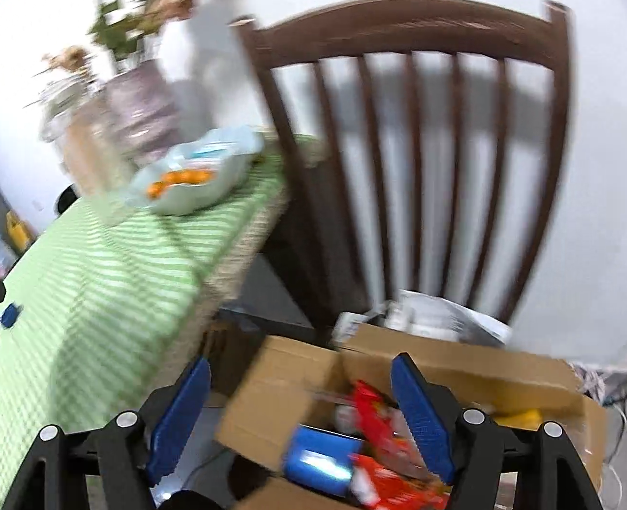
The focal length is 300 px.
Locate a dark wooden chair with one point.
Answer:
[409, 22]

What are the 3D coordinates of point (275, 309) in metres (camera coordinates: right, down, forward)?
(-0.126, 0.177, 0.970)

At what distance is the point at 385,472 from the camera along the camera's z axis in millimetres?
215

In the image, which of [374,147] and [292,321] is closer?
[374,147]

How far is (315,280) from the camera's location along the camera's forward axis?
525 mm

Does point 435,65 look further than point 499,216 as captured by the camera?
No

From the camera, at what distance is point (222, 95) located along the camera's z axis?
500mm

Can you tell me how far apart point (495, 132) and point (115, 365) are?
1.509 feet

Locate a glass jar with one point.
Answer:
(76, 137)

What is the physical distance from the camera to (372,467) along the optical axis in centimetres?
21.4

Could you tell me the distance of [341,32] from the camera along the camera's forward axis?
269 millimetres

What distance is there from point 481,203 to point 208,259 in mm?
342

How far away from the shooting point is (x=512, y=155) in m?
0.300

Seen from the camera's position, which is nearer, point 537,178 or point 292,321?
point 537,178

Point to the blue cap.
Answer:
(9, 316)

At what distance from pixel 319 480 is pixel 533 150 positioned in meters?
0.441

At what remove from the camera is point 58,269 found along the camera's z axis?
0.395 m

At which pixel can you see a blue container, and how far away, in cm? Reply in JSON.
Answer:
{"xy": [317, 457], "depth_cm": 22.3}

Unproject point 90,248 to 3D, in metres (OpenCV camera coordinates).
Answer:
(-0.376, -0.020, 0.404)

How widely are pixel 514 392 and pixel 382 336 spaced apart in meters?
0.175

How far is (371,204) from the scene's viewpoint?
0.417m
